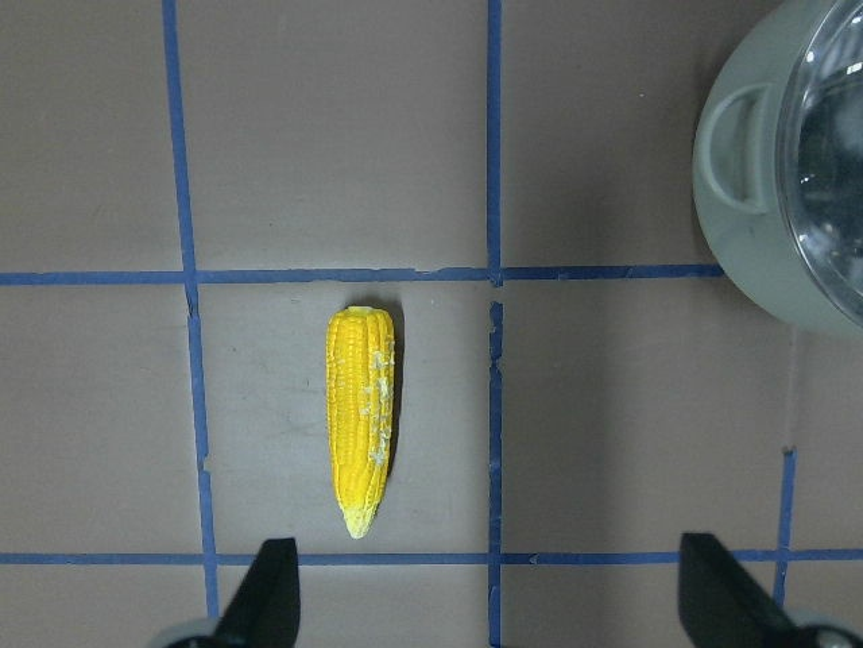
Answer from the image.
Is the corn at pixel x=360, y=420 to the gripper's left or to its right?
left
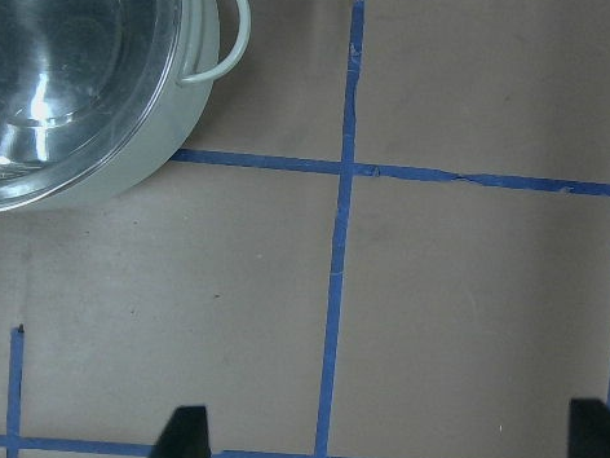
Is the pot at pixel x=182, y=108 to the gripper's left or to its right?
left
